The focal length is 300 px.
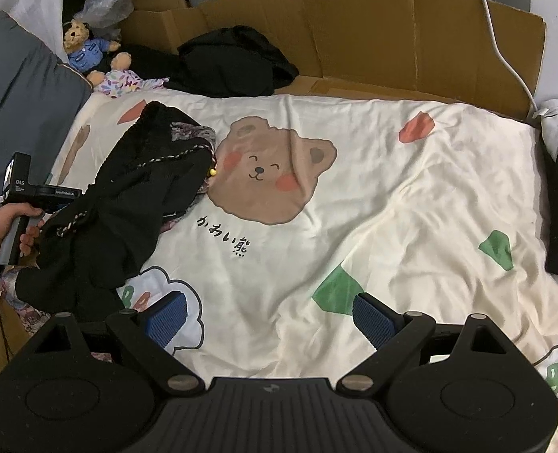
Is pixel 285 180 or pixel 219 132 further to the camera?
pixel 219 132

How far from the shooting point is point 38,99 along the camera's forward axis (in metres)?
0.501

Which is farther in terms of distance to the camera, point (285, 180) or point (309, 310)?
point (285, 180)

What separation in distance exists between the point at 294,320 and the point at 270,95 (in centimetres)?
44.4

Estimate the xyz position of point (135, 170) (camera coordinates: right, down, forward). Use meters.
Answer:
(-0.235, -0.093, 0.440)

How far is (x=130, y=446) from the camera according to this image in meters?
0.035

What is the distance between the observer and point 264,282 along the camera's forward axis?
34.4 cm

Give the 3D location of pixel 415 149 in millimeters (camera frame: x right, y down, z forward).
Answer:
(201, -113, 392)

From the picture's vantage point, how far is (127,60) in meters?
0.698

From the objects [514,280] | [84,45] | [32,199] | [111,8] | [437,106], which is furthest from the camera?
[84,45]

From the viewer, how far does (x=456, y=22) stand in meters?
0.329

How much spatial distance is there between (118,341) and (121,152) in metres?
0.530

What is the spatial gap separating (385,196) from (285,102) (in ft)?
0.925

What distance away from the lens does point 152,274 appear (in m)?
0.395

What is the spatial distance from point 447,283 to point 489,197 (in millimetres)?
146

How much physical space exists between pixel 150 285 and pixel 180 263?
5.7cm

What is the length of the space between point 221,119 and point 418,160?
369 millimetres

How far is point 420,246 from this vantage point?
0.318 meters

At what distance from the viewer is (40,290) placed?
1.073 ft

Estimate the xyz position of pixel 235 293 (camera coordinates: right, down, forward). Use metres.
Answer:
(-0.052, 0.081, 0.346)

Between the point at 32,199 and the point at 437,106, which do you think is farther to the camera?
the point at 437,106

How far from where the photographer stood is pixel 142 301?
0.375 meters

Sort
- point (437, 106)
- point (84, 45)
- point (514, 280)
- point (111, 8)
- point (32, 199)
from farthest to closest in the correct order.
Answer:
1. point (84, 45)
2. point (111, 8)
3. point (437, 106)
4. point (32, 199)
5. point (514, 280)
